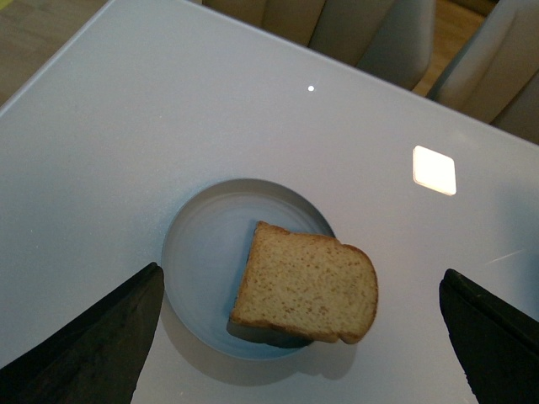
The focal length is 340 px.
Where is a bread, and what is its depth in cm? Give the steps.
Pixel: (309, 285)
Endpoints: (244, 271), (376, 301)
Apparent span = √((376 - 244)² + (301 - 271)²) = 135 px
Physical span ≈ 13.6 cm
Distance = focal length · physical span / apparent span = 340 · 13.6 / 135 = 34.3 cm
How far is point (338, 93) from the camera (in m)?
0.578
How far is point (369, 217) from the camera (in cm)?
45.5
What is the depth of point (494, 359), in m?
0.078
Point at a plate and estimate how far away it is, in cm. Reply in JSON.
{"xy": [208, 239], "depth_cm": 37.1}
